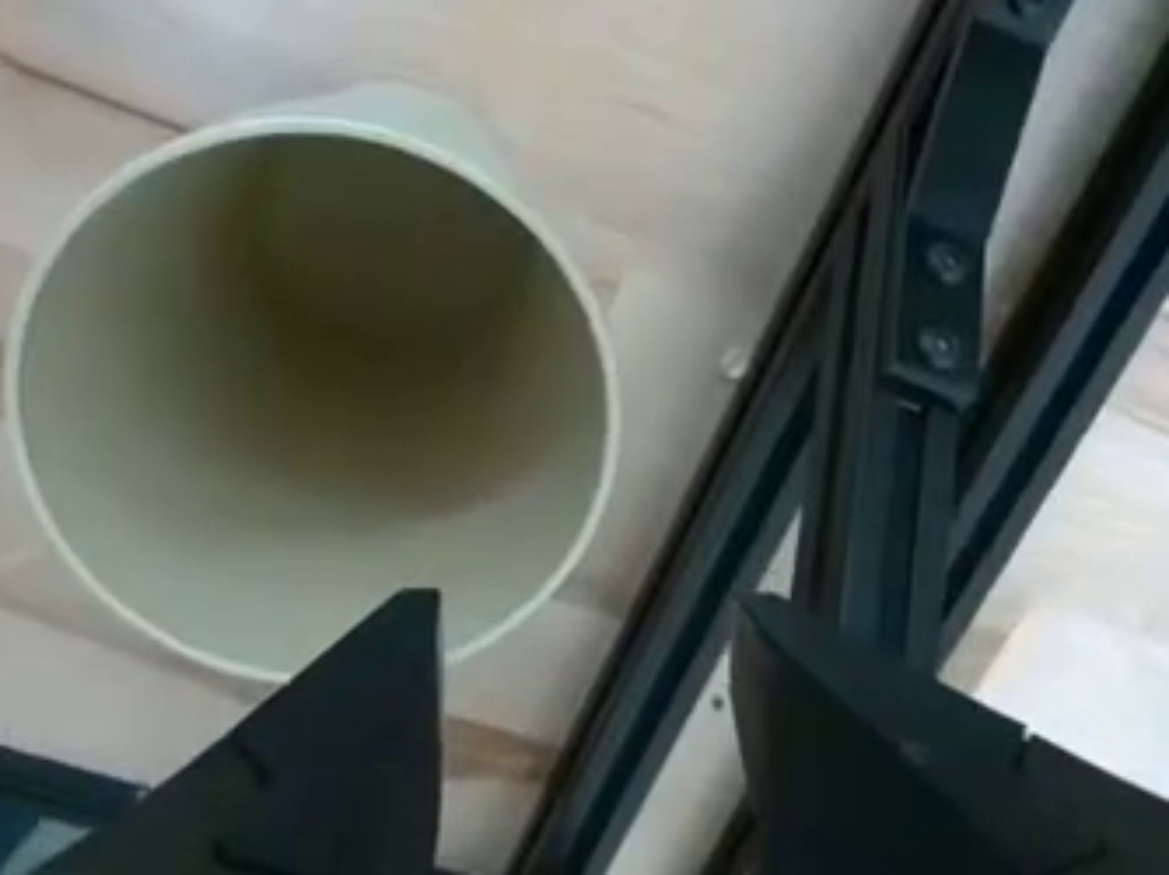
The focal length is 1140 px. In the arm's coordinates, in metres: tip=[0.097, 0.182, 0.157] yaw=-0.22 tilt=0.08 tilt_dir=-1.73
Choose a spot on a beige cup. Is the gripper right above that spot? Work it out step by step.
Beige cup: pixel (323, 397)
Where the gripper would land: (586, 424)
Gap right in the image ~ -0.048 m
Gap up in the image ~ -0.028 m, after correcting for the viewing angle (in raw pixels, the point is above the landing spot)
Image right, in the arm's axes = (cos(yaw), sin(yaw)) = (cos(-0.22), sin(-0.22)) = (0.976, -0.218)
Image up, in the arm's axes = (-sin(yaw), cos(yaw)) = (0.218, 0.976)
Move = gap right * image right + gap up * image up = -0.048 * (0.976, -0.218) + (-0.028) * (0.218, 0.976) = (-0.053, -0.017) m
Goal = tip + move = (0.097, 0.182) + (-0.053, -0.017) = (0.044, 0.165) m
Distance to move = sqrt((-0.053)**2 + (-0.017)**2) = 0.056 m
Lined up (within 0.02 m)? 0.056 >= 0.02, so no
